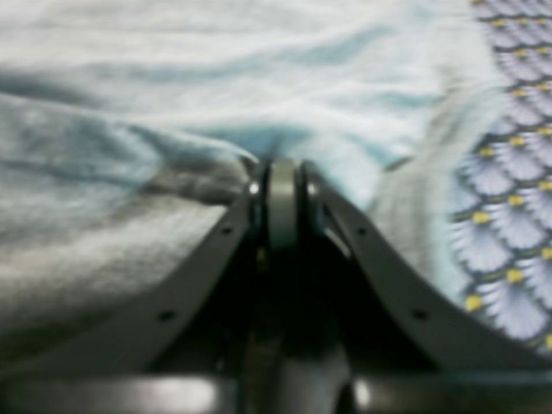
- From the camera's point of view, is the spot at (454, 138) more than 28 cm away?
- No
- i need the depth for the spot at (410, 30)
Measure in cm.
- 18.1 cm
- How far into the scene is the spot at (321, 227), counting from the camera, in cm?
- 8.9 cm
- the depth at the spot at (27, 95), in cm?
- 12.7 cm
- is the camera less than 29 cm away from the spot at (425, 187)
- Yes
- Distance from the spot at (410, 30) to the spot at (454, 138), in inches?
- 3.2 in
